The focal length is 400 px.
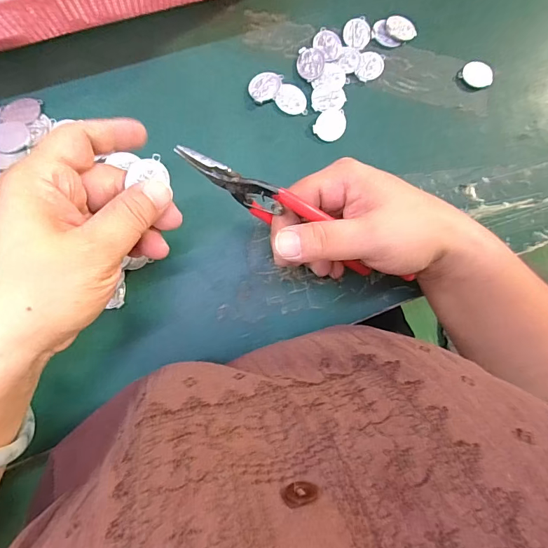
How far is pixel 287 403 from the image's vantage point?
0.197 meters

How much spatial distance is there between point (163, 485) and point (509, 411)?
0.483ft

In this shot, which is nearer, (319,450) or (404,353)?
(319,450)

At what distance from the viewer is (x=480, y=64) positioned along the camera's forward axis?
31.5cm

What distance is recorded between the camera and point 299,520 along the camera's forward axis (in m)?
0.146

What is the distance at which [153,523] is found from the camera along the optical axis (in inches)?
5.73

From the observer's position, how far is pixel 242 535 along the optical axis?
0.462 ft

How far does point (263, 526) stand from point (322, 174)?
0.575 ft

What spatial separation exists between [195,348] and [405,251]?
155mm

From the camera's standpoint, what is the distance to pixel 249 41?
0.300 meters

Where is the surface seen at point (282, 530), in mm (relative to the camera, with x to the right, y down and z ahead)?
(3, 91, 143)

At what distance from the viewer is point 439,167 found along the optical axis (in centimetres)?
31.0

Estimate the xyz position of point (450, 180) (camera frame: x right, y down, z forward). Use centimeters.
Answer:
(14.0, -7.4, 31.2)

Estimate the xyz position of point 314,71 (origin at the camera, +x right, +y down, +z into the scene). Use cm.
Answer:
(3.1, -15.3, 29.9)

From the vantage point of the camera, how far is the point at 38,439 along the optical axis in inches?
10.21

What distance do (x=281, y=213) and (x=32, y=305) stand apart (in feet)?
0.441

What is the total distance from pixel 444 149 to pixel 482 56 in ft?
0.283

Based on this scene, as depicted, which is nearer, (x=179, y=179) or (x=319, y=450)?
(x=319, y=450)

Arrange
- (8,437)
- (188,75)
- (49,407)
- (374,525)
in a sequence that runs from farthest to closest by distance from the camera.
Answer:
(188,75) > (49,407) > (8,437) > (374,525)

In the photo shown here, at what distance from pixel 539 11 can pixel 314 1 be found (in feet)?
0.637

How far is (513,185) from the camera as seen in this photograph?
0.316 m

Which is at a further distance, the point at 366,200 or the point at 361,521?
the point at 366,200

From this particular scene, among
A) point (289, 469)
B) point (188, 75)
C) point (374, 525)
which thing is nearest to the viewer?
point (374, 525)
